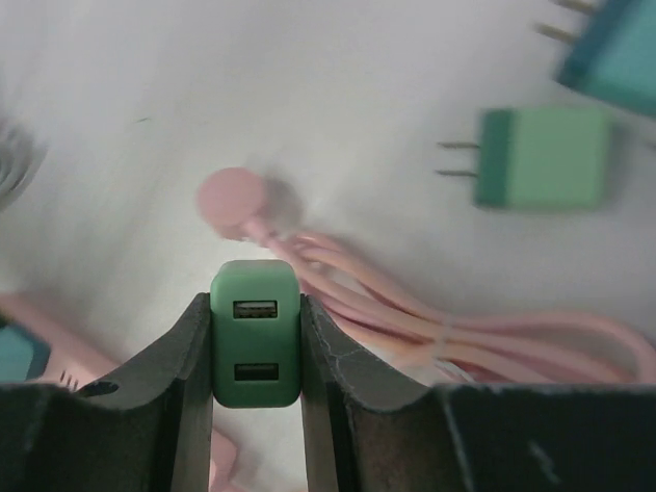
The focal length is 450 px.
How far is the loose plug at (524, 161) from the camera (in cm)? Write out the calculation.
True size: about 4.0 cm
Endpoints: (524, 108), (524, 209)
Apparent size = 209 - 108 = 101 px
Depth = focal length * true size / apparent size = 450 * 4.0 / 101 = 17.8 cm
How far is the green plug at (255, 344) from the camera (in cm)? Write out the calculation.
True size: about 4.2 cm
Endpoints: (254, 260), (256, 407)
Apparent size = sqrt((256 - 254)^2 + (407 - 260)^2) = 147 px
Depth = focal length * true size / apparent size = 450 * 4.2 / 147 = 12.9 cm
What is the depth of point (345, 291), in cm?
23.5
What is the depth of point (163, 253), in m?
0.293
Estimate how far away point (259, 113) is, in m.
0.265
